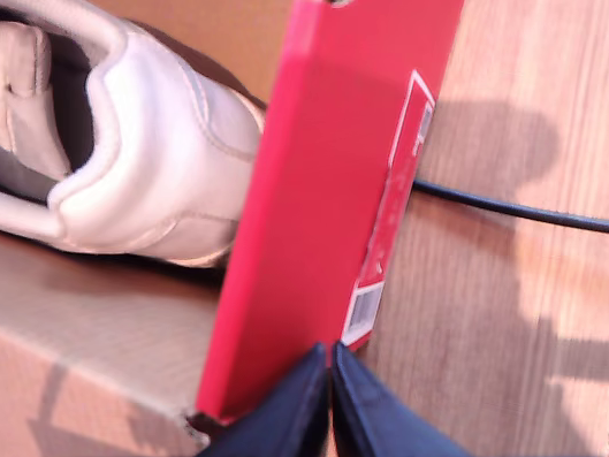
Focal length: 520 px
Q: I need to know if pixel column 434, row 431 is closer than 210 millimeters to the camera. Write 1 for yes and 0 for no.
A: 1
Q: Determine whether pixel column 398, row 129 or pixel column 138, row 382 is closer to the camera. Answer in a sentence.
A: Pixel column 138, row 382 is closest.
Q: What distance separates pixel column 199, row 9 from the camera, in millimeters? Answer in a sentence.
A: The depth is 244 millimeters.
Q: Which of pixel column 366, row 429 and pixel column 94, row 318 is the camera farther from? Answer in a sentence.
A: I'd go with pixel column 94, row 318.
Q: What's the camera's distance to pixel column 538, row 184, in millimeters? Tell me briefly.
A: Estimated at 188 millimeters.
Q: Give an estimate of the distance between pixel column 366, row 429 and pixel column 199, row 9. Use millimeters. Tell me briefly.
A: approx 215 millimeters
